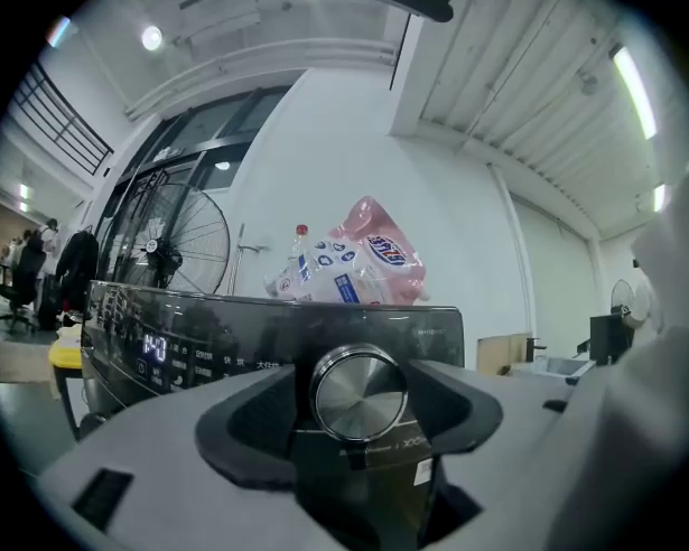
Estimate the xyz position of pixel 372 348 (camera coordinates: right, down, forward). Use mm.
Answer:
(16, 43, 92)

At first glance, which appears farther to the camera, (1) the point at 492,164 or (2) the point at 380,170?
(1) the point at 492,164

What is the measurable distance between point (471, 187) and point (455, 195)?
0.259m

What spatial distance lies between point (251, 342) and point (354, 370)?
7.1cm

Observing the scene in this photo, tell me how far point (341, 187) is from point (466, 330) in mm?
1219

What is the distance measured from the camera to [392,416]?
81 mm

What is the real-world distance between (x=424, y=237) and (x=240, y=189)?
1277mm

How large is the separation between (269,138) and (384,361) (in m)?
1.735

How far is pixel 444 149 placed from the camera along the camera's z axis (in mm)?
1233

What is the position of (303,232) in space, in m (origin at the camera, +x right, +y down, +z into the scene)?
(-0.113, -0.117, 0.446)

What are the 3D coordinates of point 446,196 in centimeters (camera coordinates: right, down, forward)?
(76.4, -60.2, 108.8)

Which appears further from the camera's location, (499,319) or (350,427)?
(499,319)

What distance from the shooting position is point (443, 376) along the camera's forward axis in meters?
0.062

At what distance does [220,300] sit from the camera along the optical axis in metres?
0.112

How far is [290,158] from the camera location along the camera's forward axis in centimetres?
108.4

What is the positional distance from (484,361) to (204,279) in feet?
5.902

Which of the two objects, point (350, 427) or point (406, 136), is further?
point (406, 136)

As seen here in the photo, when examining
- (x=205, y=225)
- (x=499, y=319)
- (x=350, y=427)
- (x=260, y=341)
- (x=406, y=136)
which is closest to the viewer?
(x=350, y=427)

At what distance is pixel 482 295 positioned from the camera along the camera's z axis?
934 millimetres

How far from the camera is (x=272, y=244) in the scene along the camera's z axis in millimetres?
927

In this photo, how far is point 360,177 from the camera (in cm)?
106.7

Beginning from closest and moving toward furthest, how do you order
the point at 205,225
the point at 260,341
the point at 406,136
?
the point at 260,341 < the point at 205,225 < the point at 406,136

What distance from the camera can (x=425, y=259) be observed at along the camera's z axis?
95.9 centimetres
